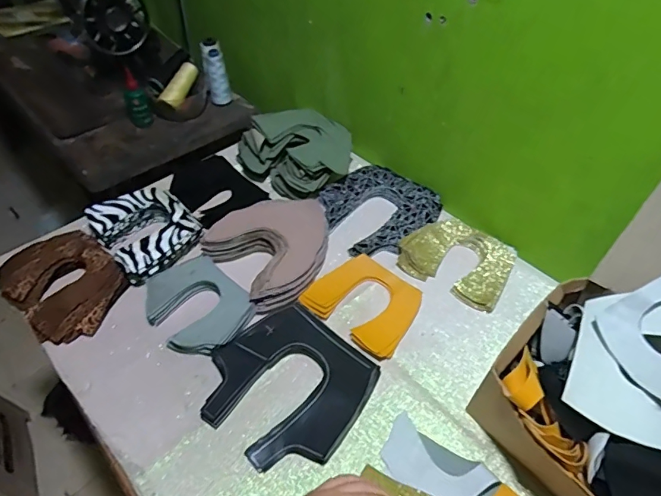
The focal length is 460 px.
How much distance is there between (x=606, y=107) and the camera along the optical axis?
0.53 meters

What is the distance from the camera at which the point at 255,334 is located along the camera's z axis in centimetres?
60.5

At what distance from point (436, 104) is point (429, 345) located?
35.3 centimetres

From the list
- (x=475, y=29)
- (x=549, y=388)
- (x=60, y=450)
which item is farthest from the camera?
(x=60, y=450)

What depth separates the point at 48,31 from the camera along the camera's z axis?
1155 mm

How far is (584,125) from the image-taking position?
552 mm

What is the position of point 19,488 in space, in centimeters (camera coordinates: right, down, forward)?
(-69.2, 53.5, 102.7)

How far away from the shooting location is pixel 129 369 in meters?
0.60

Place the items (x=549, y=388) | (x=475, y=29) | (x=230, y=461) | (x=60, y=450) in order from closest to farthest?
(x=549, y=388)
(x=230, y=461)
(x=475, y=29)
(x=60, y=450)

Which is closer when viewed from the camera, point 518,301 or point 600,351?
point 600,351

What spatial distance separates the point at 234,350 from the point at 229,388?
1.94 inches

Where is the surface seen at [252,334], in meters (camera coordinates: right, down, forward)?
(-0.103, 0.114, 0.606)

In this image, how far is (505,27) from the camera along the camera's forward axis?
558 mm

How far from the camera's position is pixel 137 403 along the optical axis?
0.57 meters

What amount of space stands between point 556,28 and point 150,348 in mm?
634

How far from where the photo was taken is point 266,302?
2.085ft

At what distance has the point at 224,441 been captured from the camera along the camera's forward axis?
0.54m

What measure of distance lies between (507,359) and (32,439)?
1.26m

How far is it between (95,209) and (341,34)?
48.7 cm

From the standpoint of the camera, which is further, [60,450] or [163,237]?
[60,450]

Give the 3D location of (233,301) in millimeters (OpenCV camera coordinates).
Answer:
(-133, 73, 630)

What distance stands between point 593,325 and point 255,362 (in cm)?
39.2
